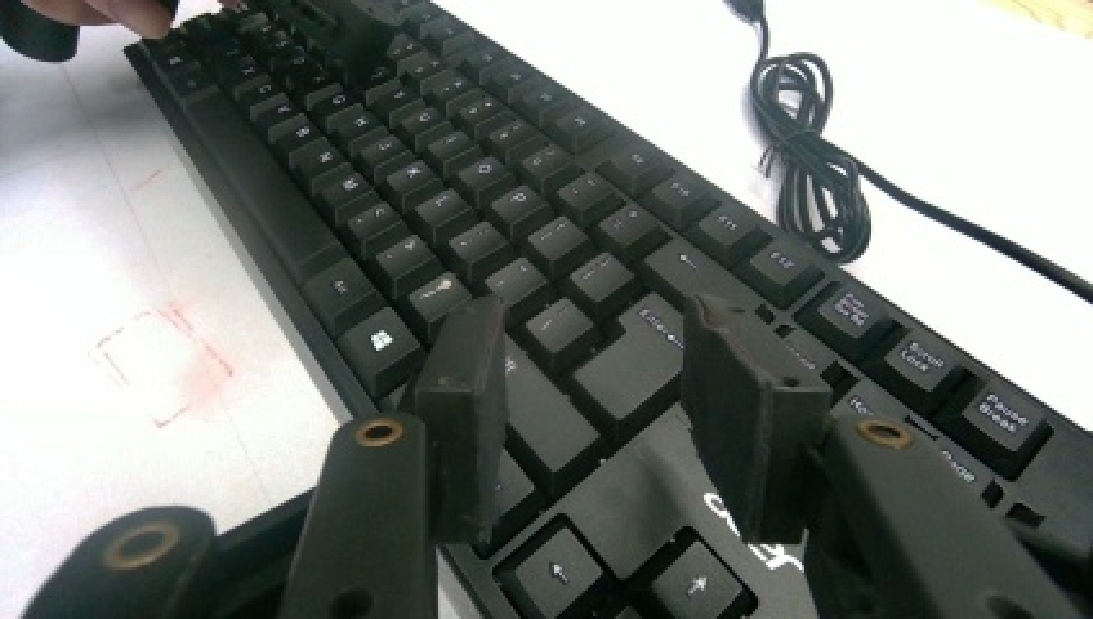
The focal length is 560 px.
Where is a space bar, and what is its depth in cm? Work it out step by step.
Pixel: (302, 238)
Edge pixels: (240, 198), (283, 169)
Size in the image = √((283 - 240)² + (198 - 169)²) = 52 px
Real size ≈ 1.7 cm
Depth = focal length × real size / size in the image = 560 × 1.7 / 52 = 18.3 cm
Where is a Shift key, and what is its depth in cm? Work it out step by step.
Pixel: (627, 380)
Edge pixels: (612, 344), (672, 404)
Size in the image = √((672 - 612)² + (404 - 344)²) = 85 px
Real size ≈ 2.0 cm
Depth = focal length × real size / size in the image = 560 × 2.0 / 85 = 13.2 cm
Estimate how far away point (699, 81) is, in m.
0.251
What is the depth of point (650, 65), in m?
0.259
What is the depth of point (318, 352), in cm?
15.2
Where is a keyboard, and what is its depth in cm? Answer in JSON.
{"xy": [426, 184], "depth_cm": 18.1}
